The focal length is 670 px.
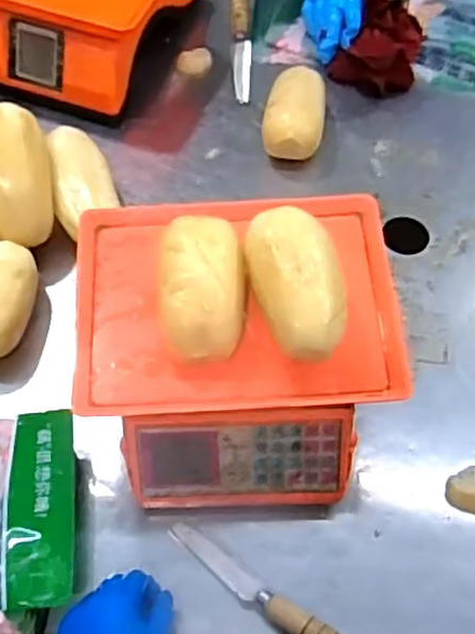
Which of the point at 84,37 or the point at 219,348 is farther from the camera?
the point at 84,37

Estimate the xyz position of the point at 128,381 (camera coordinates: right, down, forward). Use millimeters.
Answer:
(-99, 63, 608)

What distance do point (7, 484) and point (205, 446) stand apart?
7.93 inches

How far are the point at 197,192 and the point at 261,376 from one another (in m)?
0.389

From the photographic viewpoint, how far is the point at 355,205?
0.736 meters

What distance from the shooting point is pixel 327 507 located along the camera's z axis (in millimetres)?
666

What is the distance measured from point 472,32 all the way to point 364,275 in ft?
1.942

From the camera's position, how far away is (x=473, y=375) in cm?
76.1

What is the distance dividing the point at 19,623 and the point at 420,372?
1.645 feet

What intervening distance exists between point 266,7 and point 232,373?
727 mm

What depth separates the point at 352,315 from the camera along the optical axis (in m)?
0.652

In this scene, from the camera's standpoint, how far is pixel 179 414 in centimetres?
59.8

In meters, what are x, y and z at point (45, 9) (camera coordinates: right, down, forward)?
(-0.243, -0.371, 0.950)

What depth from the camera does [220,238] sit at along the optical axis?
62.4 centimetres

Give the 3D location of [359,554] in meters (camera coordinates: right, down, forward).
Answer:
(0.121, 0.237, 0.628)

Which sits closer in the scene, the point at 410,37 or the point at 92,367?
the point at 92,367

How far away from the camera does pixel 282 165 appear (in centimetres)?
94.4

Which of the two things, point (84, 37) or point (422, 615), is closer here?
point (422, 615)

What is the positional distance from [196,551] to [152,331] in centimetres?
21.7

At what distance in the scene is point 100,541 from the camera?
0.633 meters

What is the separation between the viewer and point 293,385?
0.604m
